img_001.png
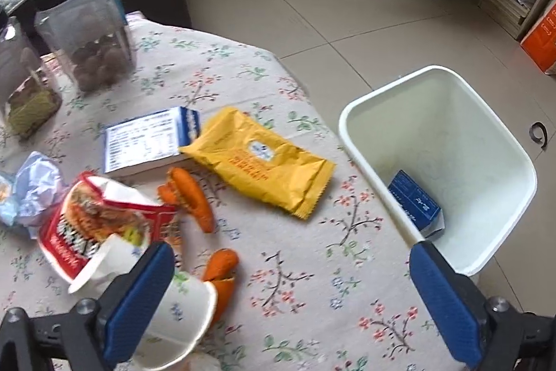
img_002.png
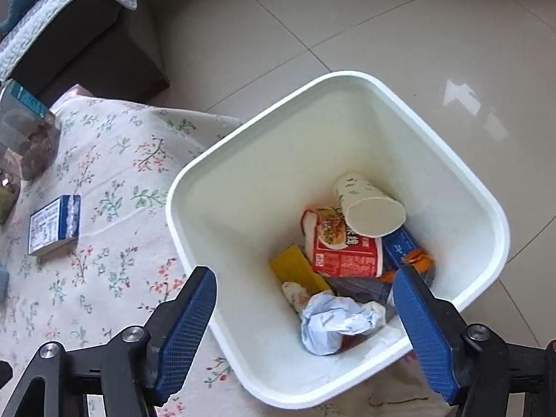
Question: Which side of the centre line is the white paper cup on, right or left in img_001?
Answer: left

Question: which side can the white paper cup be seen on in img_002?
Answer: right

